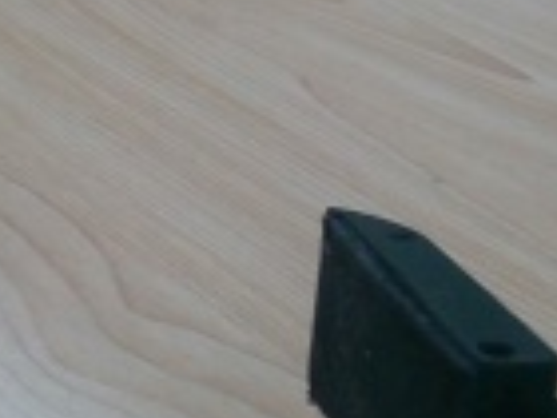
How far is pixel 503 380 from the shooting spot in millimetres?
71

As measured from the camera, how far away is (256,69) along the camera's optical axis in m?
0.299

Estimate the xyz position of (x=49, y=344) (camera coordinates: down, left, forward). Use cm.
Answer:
(3.4, 5.8, 21.2)

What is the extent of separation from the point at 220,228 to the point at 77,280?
0.144 feet

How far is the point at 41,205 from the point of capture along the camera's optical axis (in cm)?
24.4

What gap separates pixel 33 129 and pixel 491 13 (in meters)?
0.171

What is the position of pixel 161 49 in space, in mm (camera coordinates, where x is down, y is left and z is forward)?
(-55, 41, 300)

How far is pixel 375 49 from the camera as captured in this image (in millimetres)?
314

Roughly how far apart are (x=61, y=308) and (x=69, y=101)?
84 millimetres

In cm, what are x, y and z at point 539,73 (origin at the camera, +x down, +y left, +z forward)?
(-4.5, -8.3, 31.3)

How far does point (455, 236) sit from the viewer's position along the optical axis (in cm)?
25.7

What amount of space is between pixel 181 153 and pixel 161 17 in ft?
0.235

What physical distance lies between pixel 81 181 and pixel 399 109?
0.106 metres

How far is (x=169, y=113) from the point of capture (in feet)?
0.912

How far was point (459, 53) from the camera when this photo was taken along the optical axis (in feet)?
1.036

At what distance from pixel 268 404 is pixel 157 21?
0.158m

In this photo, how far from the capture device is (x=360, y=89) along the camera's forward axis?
0.974 ft

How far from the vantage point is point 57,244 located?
235 mm
